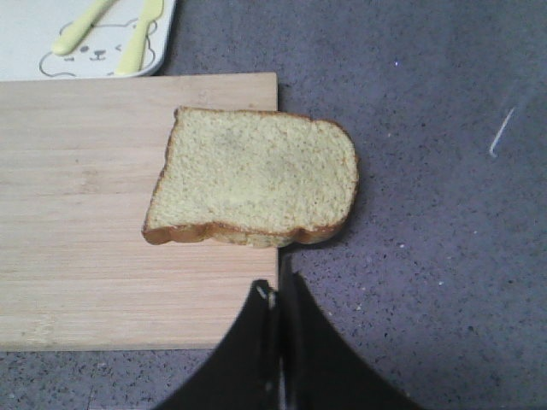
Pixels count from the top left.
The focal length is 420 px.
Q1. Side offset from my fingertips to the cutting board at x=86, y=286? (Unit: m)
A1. Maybe 0.124 meters left.

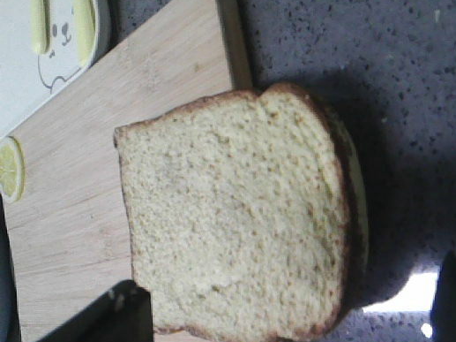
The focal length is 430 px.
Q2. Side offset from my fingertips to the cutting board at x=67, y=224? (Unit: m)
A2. Maybe 0.166 meters left.

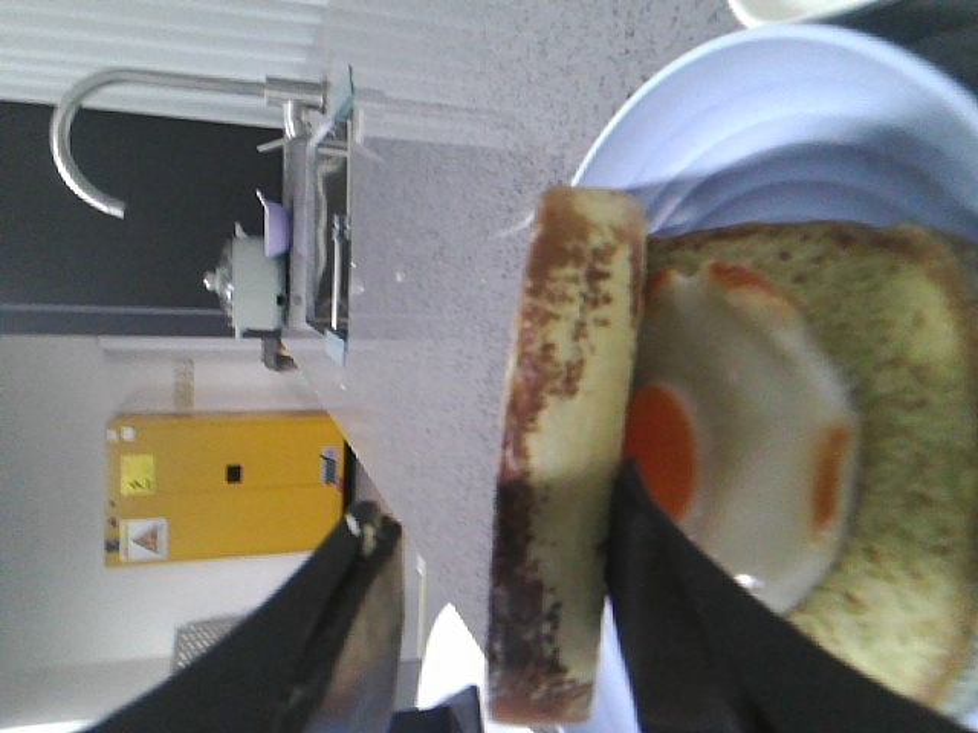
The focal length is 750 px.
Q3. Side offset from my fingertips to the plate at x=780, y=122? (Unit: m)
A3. Maybe 0.067 meters right.

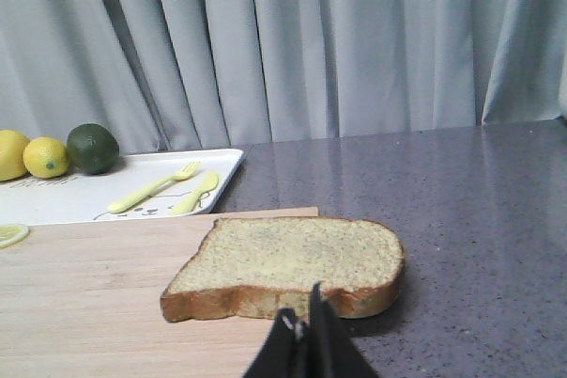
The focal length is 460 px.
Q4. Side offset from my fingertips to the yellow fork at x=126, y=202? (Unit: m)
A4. Maybe 0.194 meters left.

